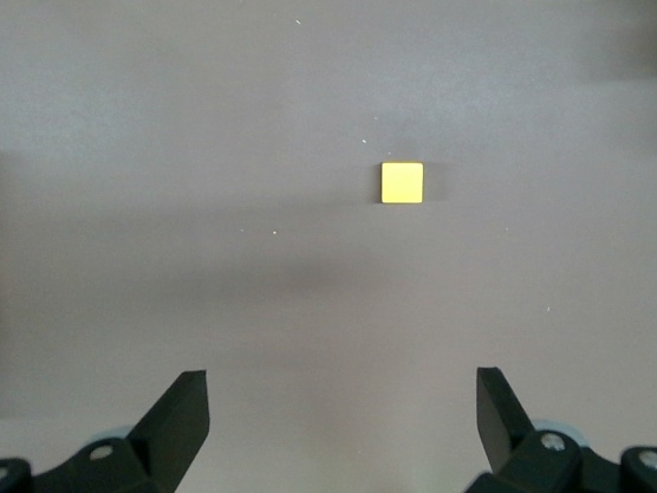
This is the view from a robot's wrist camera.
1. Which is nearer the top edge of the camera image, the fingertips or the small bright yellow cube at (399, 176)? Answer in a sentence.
The small bright yellow cube at (399, 176) is closer to the top edge than the fingertips.
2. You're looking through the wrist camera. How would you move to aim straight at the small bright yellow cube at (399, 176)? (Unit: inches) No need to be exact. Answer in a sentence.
Shift 2 inches right and 2 inches up.
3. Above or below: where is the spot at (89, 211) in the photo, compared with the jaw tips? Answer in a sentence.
The spot at (89, 211) appears above the jaw tips in the photo.
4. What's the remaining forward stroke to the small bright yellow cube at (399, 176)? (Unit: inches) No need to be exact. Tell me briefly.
16 inches from the fingertips.
